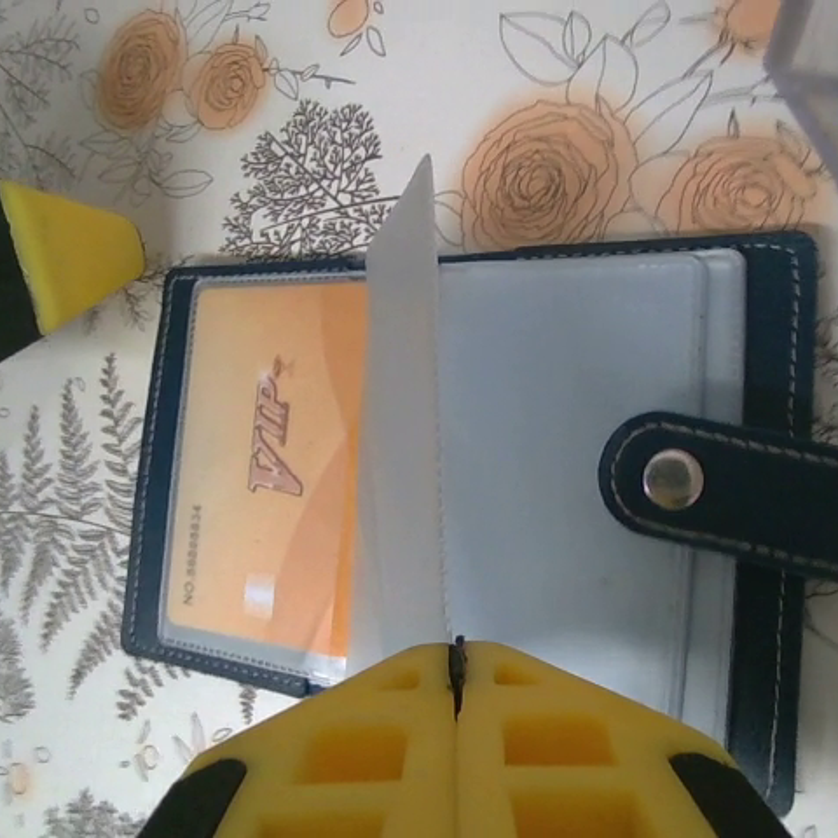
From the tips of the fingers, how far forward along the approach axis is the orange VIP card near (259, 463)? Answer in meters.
0.082 meters
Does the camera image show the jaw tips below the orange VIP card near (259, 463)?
yes
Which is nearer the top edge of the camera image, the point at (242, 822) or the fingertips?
the fingertips
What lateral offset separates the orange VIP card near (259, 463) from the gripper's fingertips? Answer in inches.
left: 1.9 inches
